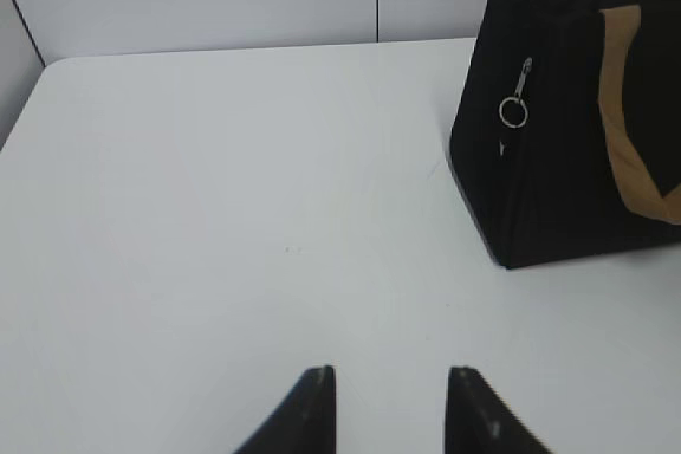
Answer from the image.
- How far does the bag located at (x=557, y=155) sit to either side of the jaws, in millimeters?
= 110 right
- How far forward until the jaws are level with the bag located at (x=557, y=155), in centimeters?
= 27.0
